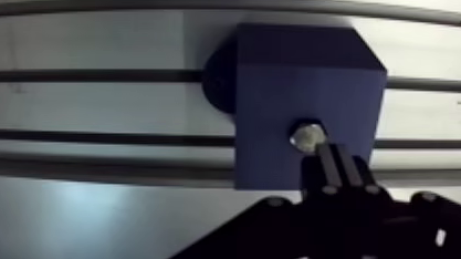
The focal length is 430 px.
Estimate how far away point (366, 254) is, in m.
0.105
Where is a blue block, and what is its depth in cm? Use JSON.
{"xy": [312, 76], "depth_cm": 20.3}
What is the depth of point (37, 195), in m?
0.308
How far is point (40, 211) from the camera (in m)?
0.317
